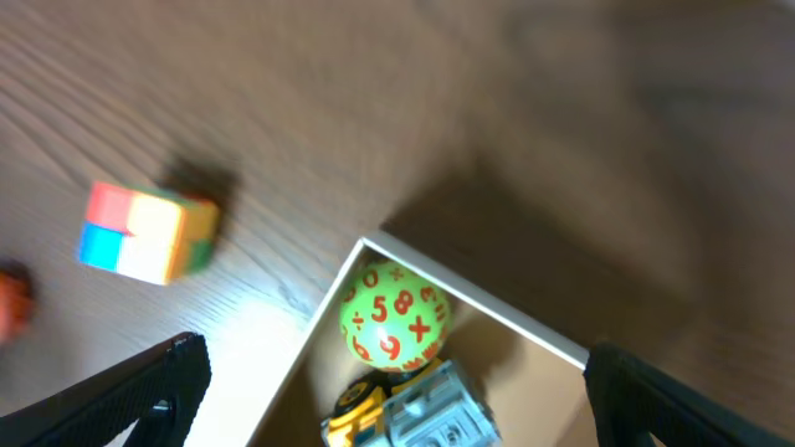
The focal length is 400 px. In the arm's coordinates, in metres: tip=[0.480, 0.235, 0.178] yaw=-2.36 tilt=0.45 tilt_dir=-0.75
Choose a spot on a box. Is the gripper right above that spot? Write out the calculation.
Box: at (523, 361)
Going straight down, the gripper lands at: (399, 292)
Offset right in the picture ≈ 0.086 m
Offset up in the picture ≈ -0.058 m
Picture right, in the arm's axes = (cos(yaw), sin(yaw)) = (cos(-2.36), sin(-2.36)) = (-0.710, -0.704)
Picture up, in the arm's axes = (-sin(yaw), cos(yaw)) = (0.704, -0.710)
Move = offset right · picture right + offset up · picture up = 0.086 · (-0.710, -0.704) + (-0.058) · (0.704, -0.710) = (-0.102, -0.019) m
Target = tip + move = (0.480, 0.235) + (-0.102, -0.019) = (0.378, 0.216) m
Length of the move = √((-0.102)² + (-0.019)²) = 0.104 m
Lined up (within 0.02 m)? 0.104 ≥ 0.02, so no
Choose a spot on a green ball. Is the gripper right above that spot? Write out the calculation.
Green ball: at (395, 312)
Going straight down, the gripper lands at: (399, 292)
Offset right in the picture ≈ -0.001 m
Offset up in the picture ≈ -0.010 m
Picture right, in the arm's axes = (cos(yaw), sin(yaw)) = (cos(-2.36), sin(-2.36)) = (-0.710, -0.704)
Picture up, in the arm's axes = (-sin(yaw), cos(yaw)) = (0.704, -0.710)
Move = offset right · picture right + offset up · picture up = -0.001 · (-0.710, -0.704) + (-0.010) · (0.704, -0.710) = (-0.006, 0.008) m
Target = tip + move = (0.480, 0.235) + (-0.006, 0.008) = (0.474, 0.243) m
Length of the move = √((-0.006)² + 0.008²) = 0.010 m
Lined up (within 0.02 m)? 0.010 < 0.02, so yes
